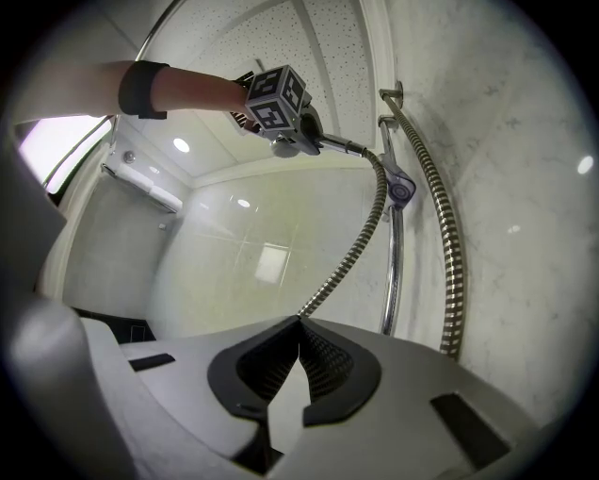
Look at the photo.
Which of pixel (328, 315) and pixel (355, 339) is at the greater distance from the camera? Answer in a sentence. Pixel (328, 315) is farther.
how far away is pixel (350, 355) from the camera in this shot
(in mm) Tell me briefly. About 55 mm from the camera.
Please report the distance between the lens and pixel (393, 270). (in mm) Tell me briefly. Estimated at 171 mm.
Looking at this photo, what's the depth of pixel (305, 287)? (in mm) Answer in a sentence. Its depth is about 440 mm.
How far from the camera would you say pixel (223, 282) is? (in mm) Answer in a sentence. That's 559 mm.
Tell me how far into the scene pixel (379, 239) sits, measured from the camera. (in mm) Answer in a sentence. It's roughly 417 mm from the lens.
